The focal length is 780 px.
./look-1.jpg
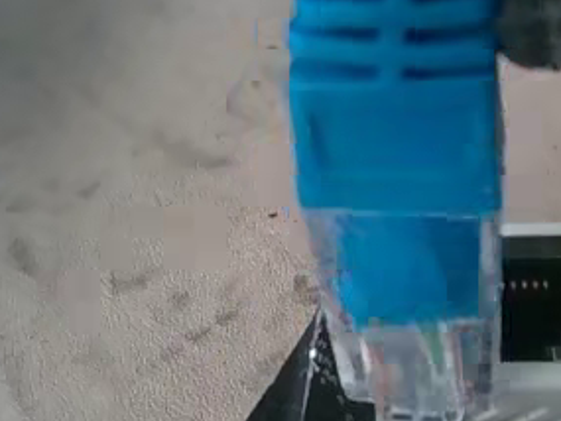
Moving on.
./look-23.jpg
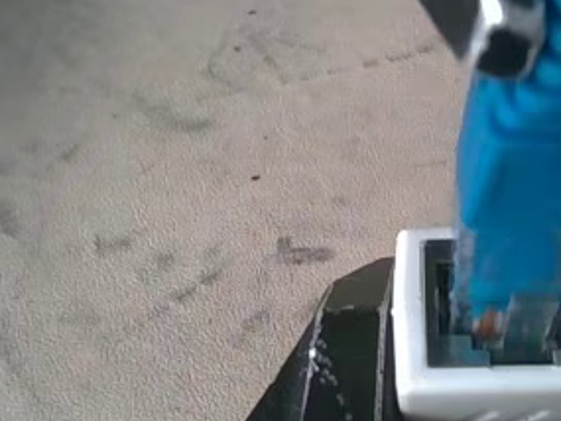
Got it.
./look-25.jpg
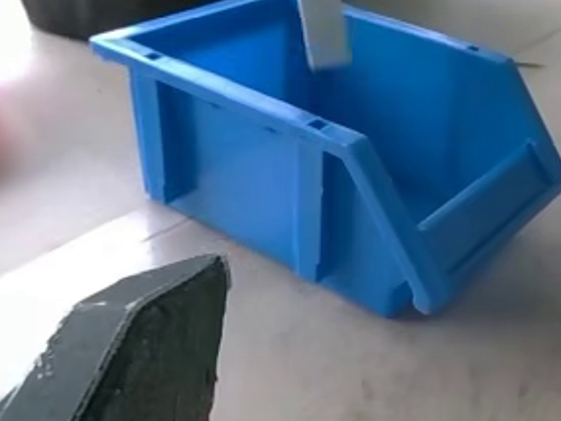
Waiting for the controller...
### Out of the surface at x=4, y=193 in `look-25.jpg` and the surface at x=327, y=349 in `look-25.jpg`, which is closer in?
the surface at x=327, y=349 in `look-25.jpg`

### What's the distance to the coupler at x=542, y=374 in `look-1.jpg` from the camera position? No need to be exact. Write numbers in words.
seven centimetres

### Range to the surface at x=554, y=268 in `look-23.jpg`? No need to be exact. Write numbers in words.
six centimetres

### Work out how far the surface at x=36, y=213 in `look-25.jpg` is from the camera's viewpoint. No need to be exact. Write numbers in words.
thirty-eight centimetres

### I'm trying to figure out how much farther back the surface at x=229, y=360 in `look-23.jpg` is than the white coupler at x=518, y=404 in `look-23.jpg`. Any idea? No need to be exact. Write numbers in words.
four centimetres

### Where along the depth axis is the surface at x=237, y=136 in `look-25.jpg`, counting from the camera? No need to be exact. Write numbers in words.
thirty centimetres

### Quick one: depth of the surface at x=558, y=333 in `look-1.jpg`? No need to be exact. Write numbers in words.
seven centimetres

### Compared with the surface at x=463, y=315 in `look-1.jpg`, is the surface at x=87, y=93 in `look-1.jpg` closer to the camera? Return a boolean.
false

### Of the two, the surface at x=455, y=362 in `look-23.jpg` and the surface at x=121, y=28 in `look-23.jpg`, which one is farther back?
the surface at x=121, y=28 in `look-23.jpg`

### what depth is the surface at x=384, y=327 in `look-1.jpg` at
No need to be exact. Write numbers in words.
six centimetres

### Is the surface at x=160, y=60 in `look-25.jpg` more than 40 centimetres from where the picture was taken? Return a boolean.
false

